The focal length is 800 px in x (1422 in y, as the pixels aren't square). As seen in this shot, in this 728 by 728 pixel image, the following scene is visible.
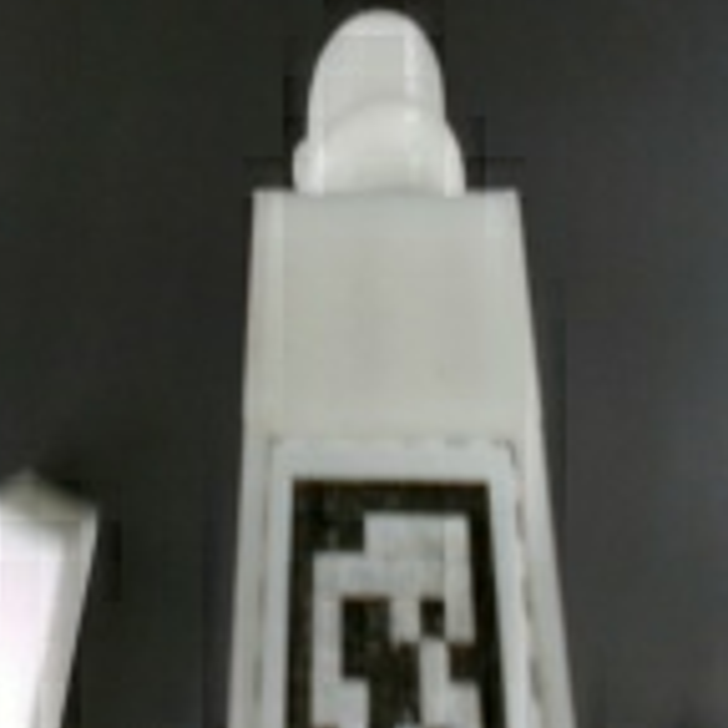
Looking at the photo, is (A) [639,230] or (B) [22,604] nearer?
(B) [22,604]

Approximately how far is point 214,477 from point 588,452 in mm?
105

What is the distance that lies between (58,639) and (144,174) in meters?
0.073

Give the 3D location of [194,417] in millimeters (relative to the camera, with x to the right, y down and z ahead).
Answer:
(-47, 8, 219)

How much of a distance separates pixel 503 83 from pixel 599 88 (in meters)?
0.027

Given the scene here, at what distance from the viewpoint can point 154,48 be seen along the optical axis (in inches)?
8.53

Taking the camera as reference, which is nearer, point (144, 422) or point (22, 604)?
point (22, 604)

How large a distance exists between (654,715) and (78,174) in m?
0.181

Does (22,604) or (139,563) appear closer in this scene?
(22,604)

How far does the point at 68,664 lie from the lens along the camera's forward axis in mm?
206

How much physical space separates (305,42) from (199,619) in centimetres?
9.4

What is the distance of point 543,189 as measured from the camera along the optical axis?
22.5 centimetres

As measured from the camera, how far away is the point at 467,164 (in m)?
0.224

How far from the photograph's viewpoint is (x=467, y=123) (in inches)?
8.79

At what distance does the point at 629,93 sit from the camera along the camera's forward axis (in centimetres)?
22.7

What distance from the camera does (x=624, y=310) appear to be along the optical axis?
0.745 ft

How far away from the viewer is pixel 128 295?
8.55 inches

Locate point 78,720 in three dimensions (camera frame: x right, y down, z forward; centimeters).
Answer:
(-7.9, 5.6, 21.7)

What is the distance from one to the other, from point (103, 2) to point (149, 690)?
107 mm

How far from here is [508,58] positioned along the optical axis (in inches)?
8.82

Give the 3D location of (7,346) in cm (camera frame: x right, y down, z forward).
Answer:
(-9.7, -0.3, 21.5)
